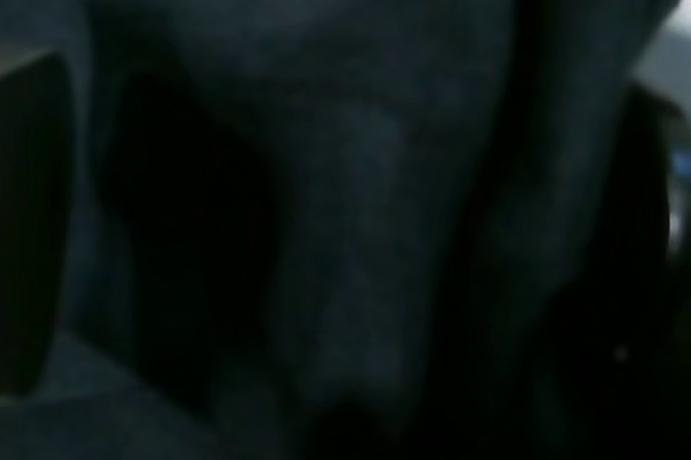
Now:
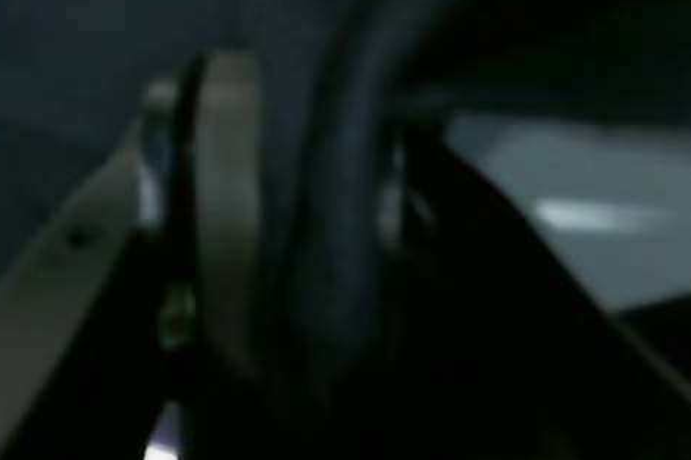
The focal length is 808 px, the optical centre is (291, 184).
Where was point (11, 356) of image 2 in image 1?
on the gripper
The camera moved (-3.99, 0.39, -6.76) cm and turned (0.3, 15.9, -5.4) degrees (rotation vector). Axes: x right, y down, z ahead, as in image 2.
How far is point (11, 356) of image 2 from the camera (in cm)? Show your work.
Same point in image 1: it moves with the camera, so can't triangulate
Depth by eye ≈ 6.9 cm
